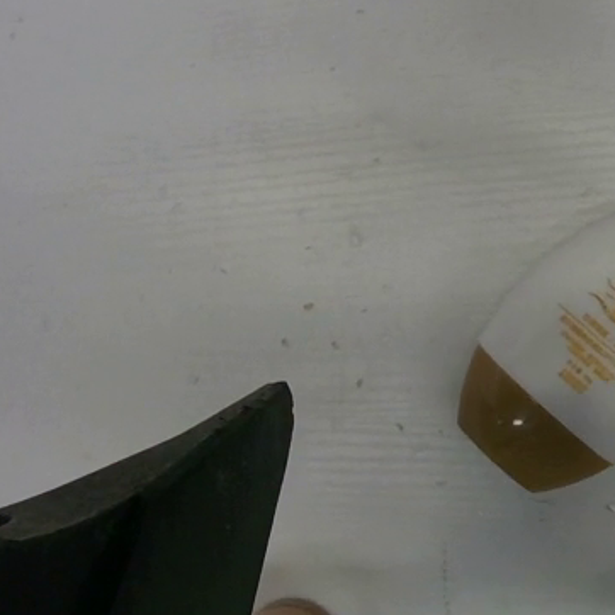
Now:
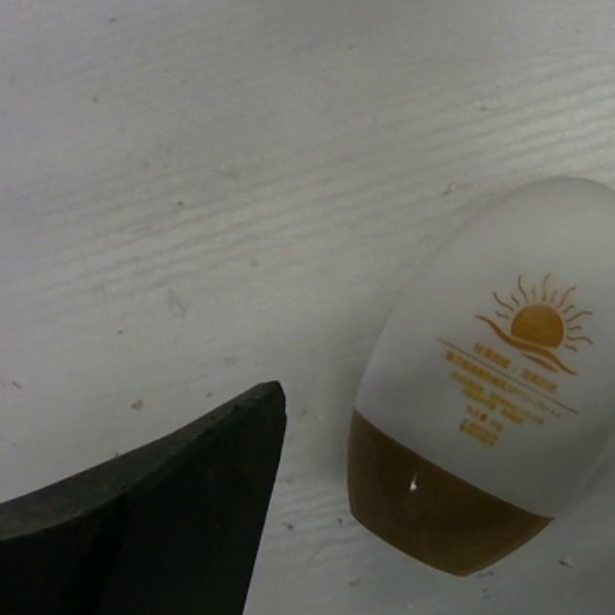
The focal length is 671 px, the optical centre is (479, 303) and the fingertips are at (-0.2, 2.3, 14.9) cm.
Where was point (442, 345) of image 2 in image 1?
[559, 309]
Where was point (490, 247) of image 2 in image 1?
[611, 243]
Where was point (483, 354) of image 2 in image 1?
[589, 322]
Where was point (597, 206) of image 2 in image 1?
out of view
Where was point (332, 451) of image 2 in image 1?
[447, 375]
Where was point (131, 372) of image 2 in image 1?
[309, 280]
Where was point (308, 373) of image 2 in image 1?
[443, 310]
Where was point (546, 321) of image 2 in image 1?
out of view
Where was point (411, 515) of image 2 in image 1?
[505, 435]
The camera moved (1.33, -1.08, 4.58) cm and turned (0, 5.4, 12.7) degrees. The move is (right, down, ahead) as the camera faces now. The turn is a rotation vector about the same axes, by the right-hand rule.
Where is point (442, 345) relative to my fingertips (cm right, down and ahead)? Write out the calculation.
In image 1: (559, 309)
Lens distortion: small
Without the rotation = (559, 309) rotated by (0, -5.4, -12.7) degrees = (495, 298)
Parallax in x = 495 - 442 = 53 px
Pixels from centre = 495 - 479 = 16 px
Depth = (focal length * move right - pixels from centre * move ahead) / parallax = (671 * 1.33 - 16 * 4.58) / 53 = (892.43 - 73.28) / 53 = 819.15 / 53 = 15.5 cm
Right of the camera = (x - centre x) * depth / focal length = (442 - 479) * 15.5 / 671 = -0.9 cm
Down from the camera = (y - centre y) * depth / focal length = (345 - 303) * 15.5 / 671 = 1.0 cm
Offset = (right, down, depth) - fingertips = (-0.9, 1.0, 15.5) - (-0.2, 2.3, 14.9) = (-0.7, -1.3, 0.6) cm
Between the fingers? maybe
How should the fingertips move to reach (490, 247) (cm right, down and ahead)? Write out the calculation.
In image 1: (611, 243)
Lens distortion: small
Without the rotation = (611, 243) rotated by (0, -5.4, -12.7) degrees = (531, 223)
Parallax in x = 531 - 490 = 41 px
Pixels from centre = 531 - 479 = 52 px
Depth = (focal length * move right - pixels from centre * move ahead) / parallax = (671 * 1.33 - 52 * 4.58) / 41 = (892.43 - 238.16) / 41 = 654.27 / 41 = 16.0 cm
Right of the camera = (x - centre x) * depth / focal length = (490 - 479) * 16.0 / 671 = 0.3 cm
Down from the camera = (y - centre y) * depth / focal length = (247 - 303) * 16.0 / 671 = -1.3 cm
Offset = (right, down, depth) - fingertips = (0.3, -1.3, 16.0) - (-0.2, 2.3, 14.9) = (0.5, -3.6, 1.1) cm
Between the fingers? no
